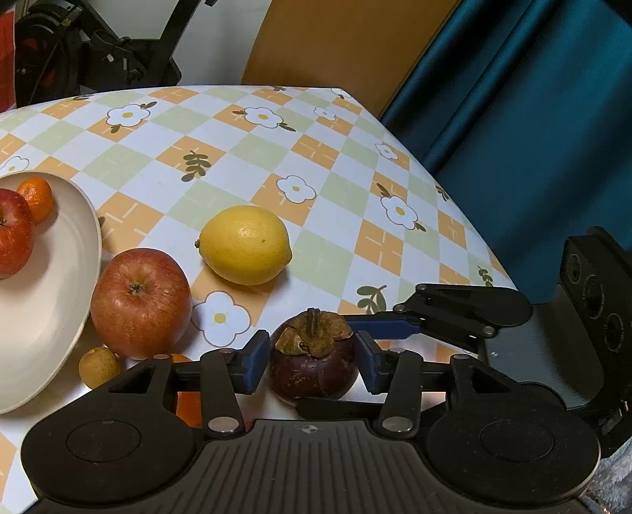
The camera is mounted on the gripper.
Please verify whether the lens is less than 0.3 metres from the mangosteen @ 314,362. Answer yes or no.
yes
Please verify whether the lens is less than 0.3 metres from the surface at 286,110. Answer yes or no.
no
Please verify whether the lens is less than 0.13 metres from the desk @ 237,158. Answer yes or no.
no
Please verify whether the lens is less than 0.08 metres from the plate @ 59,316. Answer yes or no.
no
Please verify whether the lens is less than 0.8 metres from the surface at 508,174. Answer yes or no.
yes
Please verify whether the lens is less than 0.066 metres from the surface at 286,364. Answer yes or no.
no
